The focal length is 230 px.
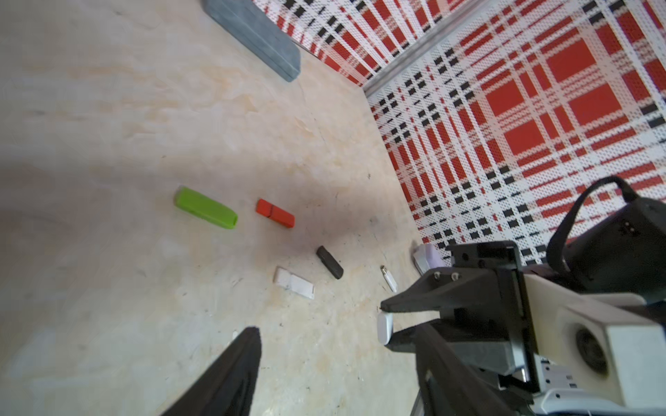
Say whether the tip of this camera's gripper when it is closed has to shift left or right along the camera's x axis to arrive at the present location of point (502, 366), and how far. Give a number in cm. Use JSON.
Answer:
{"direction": "right", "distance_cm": 10.9}

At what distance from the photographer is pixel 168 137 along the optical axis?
236 mm

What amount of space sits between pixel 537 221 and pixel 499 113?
0.968 feet

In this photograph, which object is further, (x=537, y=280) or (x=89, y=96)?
(x=89, y=96)

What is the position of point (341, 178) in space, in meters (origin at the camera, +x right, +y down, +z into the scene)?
(0.011, -0.052, 0.475)

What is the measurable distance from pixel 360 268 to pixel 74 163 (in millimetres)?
364

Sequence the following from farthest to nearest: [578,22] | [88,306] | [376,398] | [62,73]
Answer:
[578,22] > [376,398] > [62,73] > [88,306]

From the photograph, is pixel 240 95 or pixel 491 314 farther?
pixel 240 95

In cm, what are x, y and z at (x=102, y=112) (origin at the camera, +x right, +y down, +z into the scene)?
(-20.1, -7.4, 20.0)

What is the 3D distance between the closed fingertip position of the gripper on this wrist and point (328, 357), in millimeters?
238

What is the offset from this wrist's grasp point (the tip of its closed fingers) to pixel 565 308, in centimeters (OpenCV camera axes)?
(13.1, 0.4, 3.8)

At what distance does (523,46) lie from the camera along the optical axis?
2.025 ft

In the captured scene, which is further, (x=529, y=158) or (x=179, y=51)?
(x=529, y=158)

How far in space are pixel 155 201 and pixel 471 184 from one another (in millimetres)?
762

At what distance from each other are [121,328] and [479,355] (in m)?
0.248

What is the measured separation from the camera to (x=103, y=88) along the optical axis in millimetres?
207

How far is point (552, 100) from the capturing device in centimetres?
59.6

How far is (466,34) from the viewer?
686 mm

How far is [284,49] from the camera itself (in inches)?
16.06

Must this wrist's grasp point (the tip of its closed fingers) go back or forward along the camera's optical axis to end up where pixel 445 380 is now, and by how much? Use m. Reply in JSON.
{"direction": "back", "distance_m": 0.026}

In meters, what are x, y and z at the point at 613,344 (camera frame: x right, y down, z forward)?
(0.124, 0.058, 0.104)

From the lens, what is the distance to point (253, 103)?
350mm

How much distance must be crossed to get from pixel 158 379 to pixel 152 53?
0.294 metres

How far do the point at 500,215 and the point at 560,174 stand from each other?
163 mm

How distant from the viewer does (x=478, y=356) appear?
0.156m

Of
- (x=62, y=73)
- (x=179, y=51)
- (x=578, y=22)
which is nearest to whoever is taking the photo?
(x=62, y=73)

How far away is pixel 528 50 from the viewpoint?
0.614 metres
